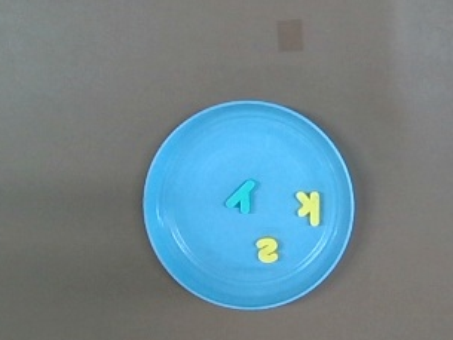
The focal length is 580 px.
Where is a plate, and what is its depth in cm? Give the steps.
Position in the image: (187, 256)
Edge pixels: (143, 205), (355, 205)
Span in pixels = 355 - 143 = 212 px
Real span ≈ 20.1 cm
Depth = focal length * real span / span in pixels = 580 * 20.1 / 212 = 55.0 cm
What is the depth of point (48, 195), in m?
0.569
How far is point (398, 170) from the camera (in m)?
0.560
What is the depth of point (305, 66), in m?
0.556
